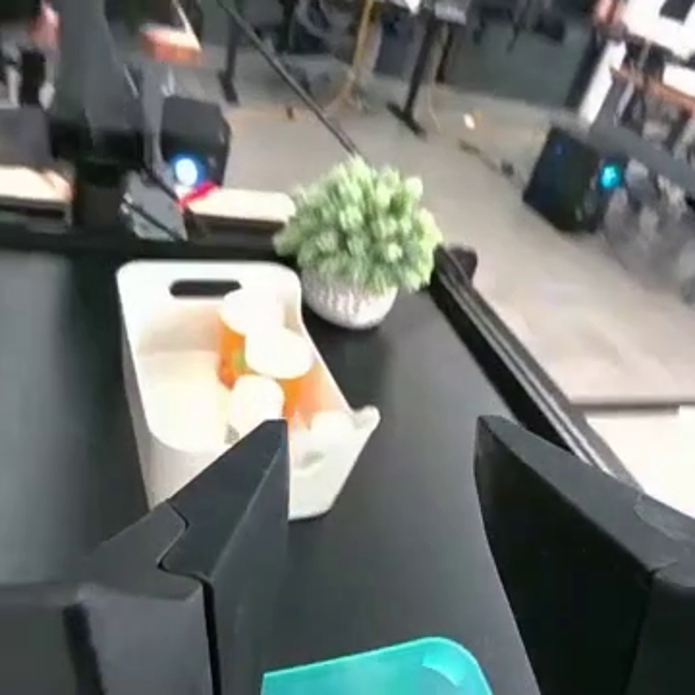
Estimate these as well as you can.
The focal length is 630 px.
### How much approach distance remains between the fingertips and the white bin located at (174, 389) in millimeters?
Close to 339 millimetres.

### Which way should the end effector shift to line up with the teal bin located at (427, 667), left or right?
Hmm, right.

### how far left or right do the fingers have to go to be in line with the white bin located at (174, 389)
(in millimeters)
Approximately 134 millimetres to the left.

